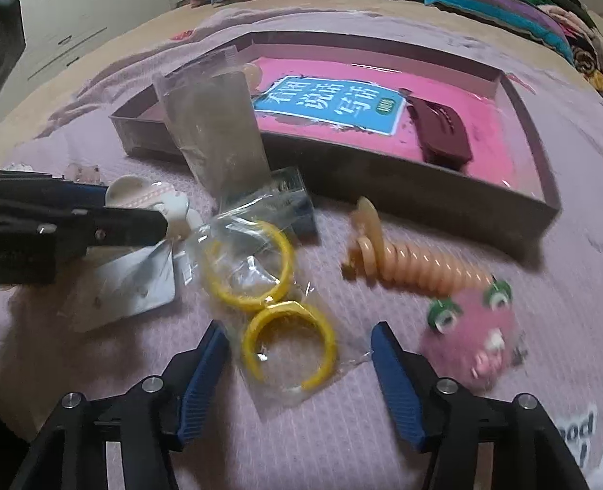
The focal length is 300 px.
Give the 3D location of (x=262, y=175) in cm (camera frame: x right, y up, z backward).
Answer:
(-1.9, 3.4, -14.2)

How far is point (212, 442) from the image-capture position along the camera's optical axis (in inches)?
3.60

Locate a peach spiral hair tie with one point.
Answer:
[416,265]

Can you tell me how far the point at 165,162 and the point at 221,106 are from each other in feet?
0.332

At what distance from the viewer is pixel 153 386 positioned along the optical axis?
7.1 cm

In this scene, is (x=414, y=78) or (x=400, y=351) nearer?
(x=400, y=351)

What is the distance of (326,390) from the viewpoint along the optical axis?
0.103m

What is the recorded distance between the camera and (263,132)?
0.139 meters

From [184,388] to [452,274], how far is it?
11.4 cm

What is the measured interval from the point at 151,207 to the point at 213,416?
0.108 metres

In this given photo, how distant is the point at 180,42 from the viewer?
0.395 meters

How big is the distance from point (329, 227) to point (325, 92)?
150 mm

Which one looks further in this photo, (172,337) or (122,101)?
(122,101)

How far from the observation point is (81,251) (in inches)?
3.69

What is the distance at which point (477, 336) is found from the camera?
0.089m

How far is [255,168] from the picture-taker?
138 mm

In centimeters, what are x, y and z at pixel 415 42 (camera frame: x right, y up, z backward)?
(17.5, 31.1, -34.7)

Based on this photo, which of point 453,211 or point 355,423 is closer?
point 355,423

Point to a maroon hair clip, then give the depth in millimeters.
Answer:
(439, 130), 159 millimeters
